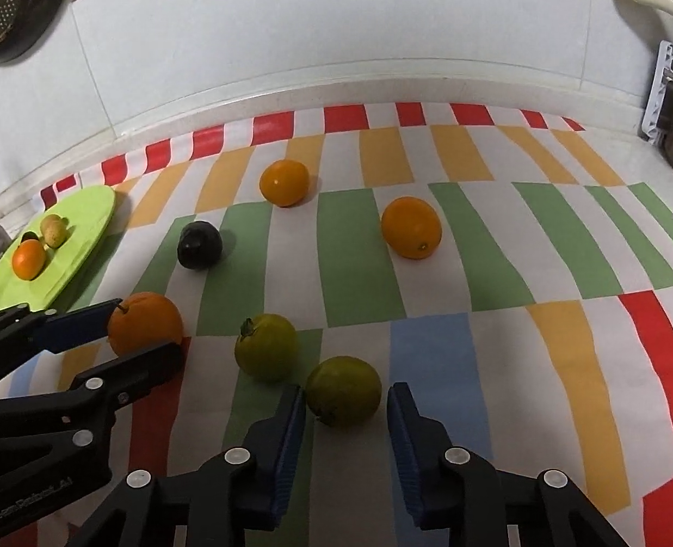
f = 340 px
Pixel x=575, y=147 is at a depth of 26.3 centimeters.
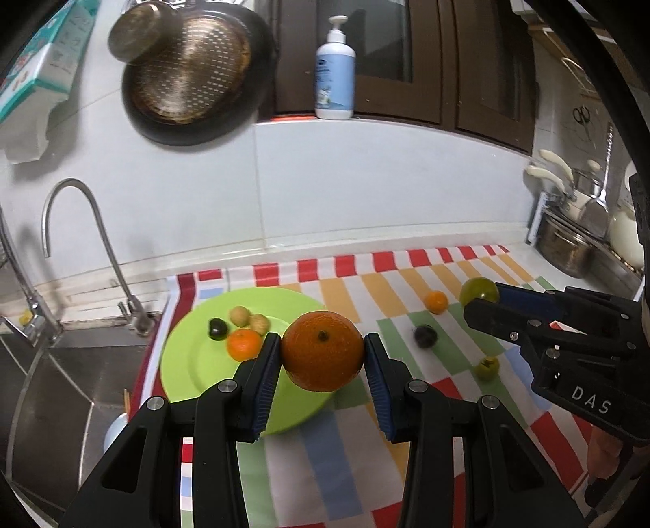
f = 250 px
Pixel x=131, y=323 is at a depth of 27.8 centimeters.
